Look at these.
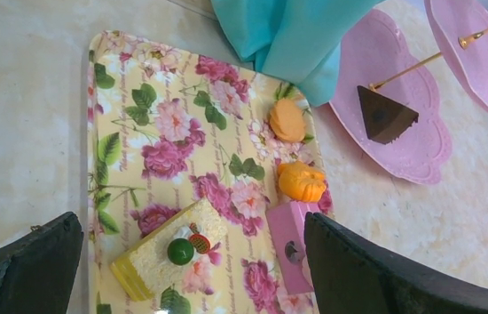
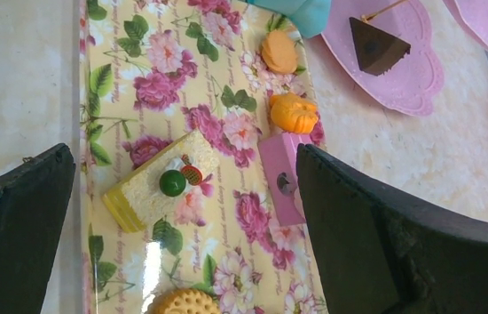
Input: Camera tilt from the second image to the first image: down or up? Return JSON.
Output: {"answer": "up"}
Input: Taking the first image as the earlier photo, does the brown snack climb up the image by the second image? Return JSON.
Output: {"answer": "yes"}
